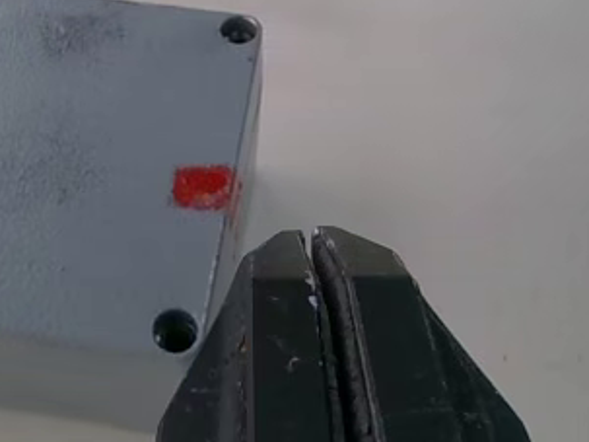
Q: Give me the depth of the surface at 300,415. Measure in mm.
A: 64 millimeters.
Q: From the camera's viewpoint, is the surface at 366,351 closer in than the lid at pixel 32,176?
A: Yes.
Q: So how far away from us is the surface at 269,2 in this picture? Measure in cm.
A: 23.7 centimeters.
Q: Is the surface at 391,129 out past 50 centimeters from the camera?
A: No.
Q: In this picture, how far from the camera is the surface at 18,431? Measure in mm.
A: 167 millimeters.
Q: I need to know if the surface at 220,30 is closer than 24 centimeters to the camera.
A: Yes.
